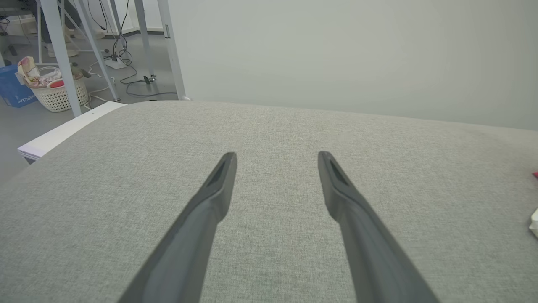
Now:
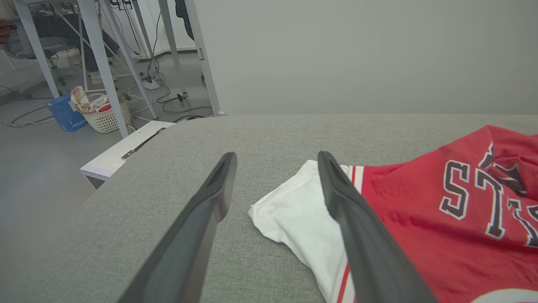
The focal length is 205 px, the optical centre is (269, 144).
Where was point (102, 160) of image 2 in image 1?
[44, 141]
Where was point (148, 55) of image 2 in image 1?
[115, 32]
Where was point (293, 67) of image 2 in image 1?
[265, 57]
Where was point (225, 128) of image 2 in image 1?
[181, 113]
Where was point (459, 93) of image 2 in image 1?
[421, 100]
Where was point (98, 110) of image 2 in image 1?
[49, 85]
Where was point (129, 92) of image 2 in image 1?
[89, 69]
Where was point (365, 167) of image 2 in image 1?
hidden
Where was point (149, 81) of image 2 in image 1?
[114, 59]
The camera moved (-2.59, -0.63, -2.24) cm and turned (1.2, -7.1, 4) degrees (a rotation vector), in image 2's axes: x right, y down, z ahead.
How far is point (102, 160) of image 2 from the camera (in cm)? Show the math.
Match in image 1: (44, 141)
Lens distortion: too large to triangulate
Estimated depth ~ 67.5 cm
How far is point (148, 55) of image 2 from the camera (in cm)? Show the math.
Match in image 1: (115, 32)
Lens distortion: small
Without the rotation = (115, 32) rotated by (-1.2, 7.1, -4) degrees = (146, 55)
Shift in x = 146 - 148 = -2 px, too small to triangulate
Estimated depth ~ 227.0 cm
